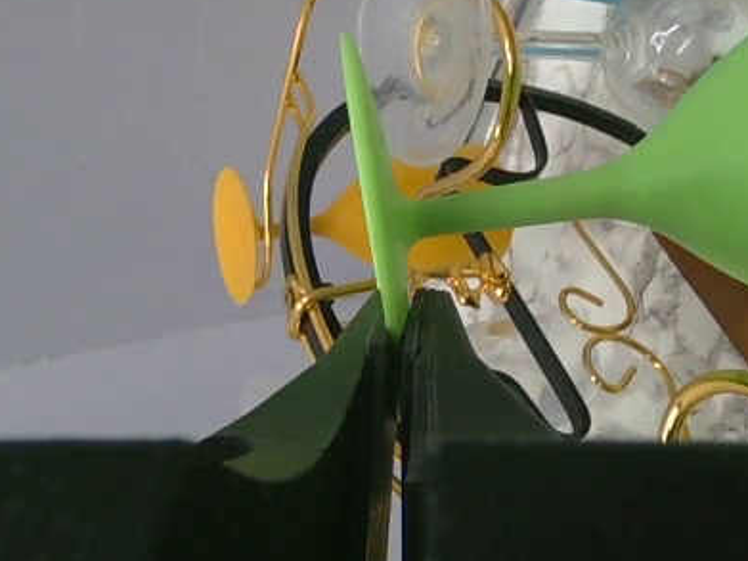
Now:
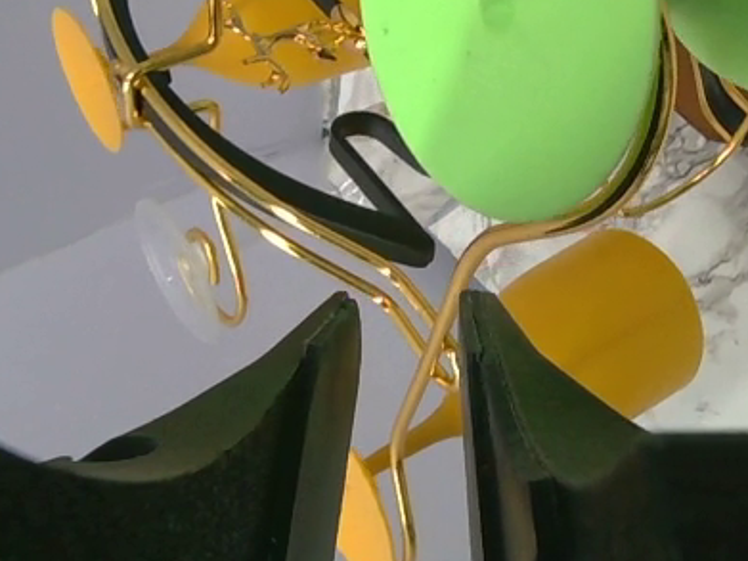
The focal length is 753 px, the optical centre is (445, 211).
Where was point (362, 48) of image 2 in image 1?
[500, 297]
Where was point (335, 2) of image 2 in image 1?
[487, 249]
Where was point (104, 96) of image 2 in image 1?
[245, 252]
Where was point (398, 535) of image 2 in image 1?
out of view
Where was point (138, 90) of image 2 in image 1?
[311, 311]
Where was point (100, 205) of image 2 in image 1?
[184, 311]
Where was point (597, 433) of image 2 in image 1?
on the gripper
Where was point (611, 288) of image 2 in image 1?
out of view
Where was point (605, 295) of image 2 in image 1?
out of view
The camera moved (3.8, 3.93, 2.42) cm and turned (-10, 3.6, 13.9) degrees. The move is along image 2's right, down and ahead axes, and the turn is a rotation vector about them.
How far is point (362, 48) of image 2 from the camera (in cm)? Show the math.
Match in image 1: (500, 297)
Lens distortion: small
Without the rotation = (500, 297) rotated by (10, -3.6, -13.9) degrees = (456, 156)
Shift in y = 156 - 48 = 108 px
Pixels from centre = 156 - 211 = -55 px
Depth = (focal length * move down - pixels from centre * move ahead) / shift = (753 * 3.93 - (-55) * 2.42) / 108 = (2959.29 - (-133.1)) / 108 = 3092.39 / 108 = 28.6 cm
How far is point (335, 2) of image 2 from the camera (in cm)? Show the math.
Match in image 1: (487, 249)
Lens distortion: small
Without the rotation = (487, 249) rotated by (10, -3.6, -13.9) degrees = (432, 113)
Shift in y = 113 - 2 = 111 px
Pixels from centre = 113 - 211 = -98 px
Depth = (focal length * move down - pixels from centre * move ahead) / shift = (753 * 3.93 - (-98) * 2.42) / 111 = (2959.29 - (-237.16)) / 111 = 3196.45 / 111 = 28.8 cm
